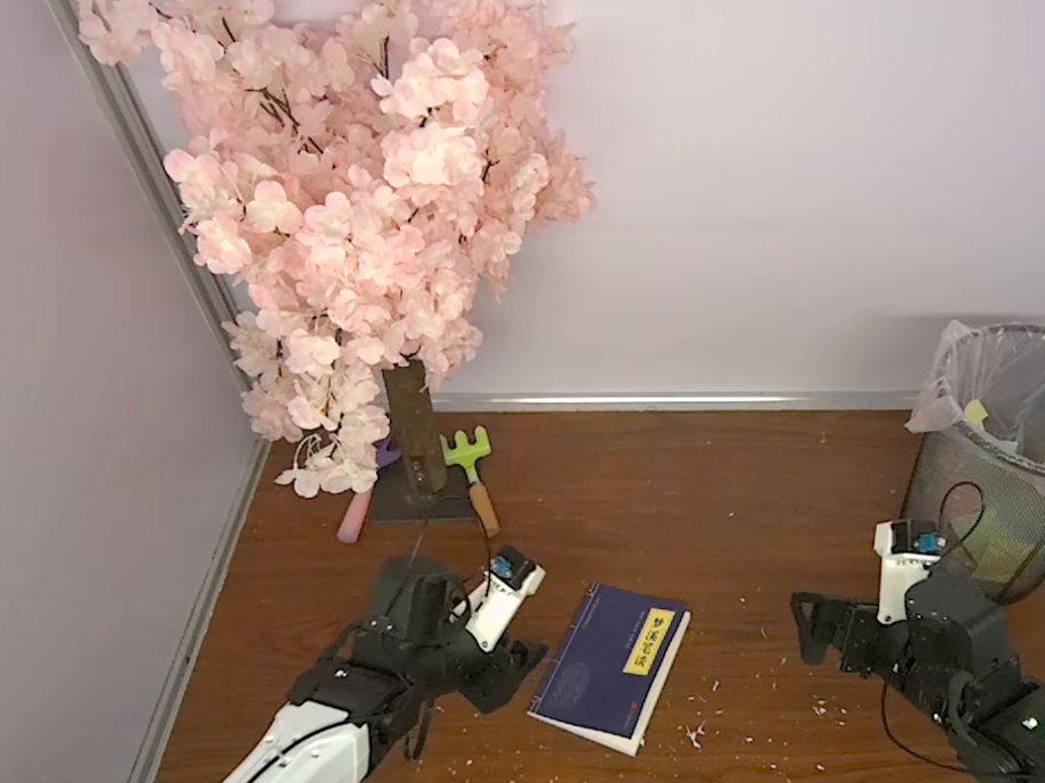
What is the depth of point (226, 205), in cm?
64.8
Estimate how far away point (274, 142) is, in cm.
77.1
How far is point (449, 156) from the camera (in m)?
0.589
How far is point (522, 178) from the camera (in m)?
0.784
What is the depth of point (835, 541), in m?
1.082
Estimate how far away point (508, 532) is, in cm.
109.0
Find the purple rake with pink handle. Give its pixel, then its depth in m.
(351, 525), 1.075 m
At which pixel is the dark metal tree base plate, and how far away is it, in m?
(404, 491), 1.131 m
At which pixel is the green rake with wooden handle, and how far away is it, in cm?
(464, 451), 116.0 cm
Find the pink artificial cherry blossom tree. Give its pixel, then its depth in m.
(380, 158), 0.631 m
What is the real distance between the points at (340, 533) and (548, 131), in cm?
56.3
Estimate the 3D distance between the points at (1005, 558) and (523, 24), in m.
0.755
